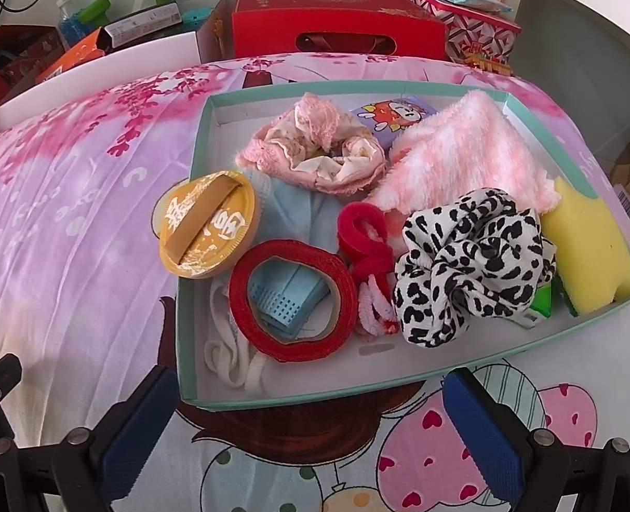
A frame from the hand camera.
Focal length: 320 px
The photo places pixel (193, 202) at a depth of 136 millimetres.
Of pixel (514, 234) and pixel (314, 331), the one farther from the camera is pixel (314, 331).
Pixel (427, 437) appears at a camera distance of 124 millimetres.
